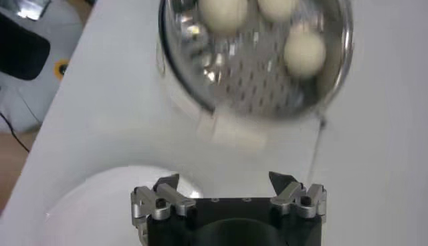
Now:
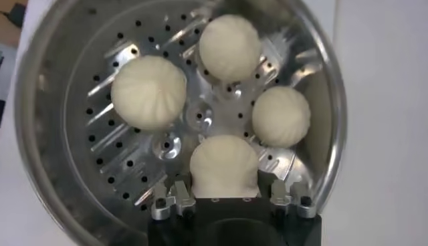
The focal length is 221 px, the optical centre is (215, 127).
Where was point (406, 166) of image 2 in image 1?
[384, 145]
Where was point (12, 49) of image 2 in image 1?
out of view
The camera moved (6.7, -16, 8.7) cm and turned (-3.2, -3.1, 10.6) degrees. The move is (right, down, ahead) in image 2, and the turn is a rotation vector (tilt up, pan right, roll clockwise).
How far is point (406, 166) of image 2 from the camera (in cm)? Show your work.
Match in image 1: (384, 145)
Lens distortion: small
Corrected for the turn = (384, 145) rotated by (3.2, 3.1, -10.6) degrees = (403, 99)
Shift in y = 99 − 166 = -67 px
Pixels from centre = 99 − 127 = -28 px
Depth = (focal length × move down − pixels from centre × move ahead) / shift = (221 × (-16) − (-28) × 8.7) / (-67) = (-3536 − (-243.6)) / (-67) = -3292.4 / (-67) = 49.1 cm
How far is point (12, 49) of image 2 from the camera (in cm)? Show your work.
Match in image 1: out of view, so can't triangulate
Depth ≈ 79.3 cm
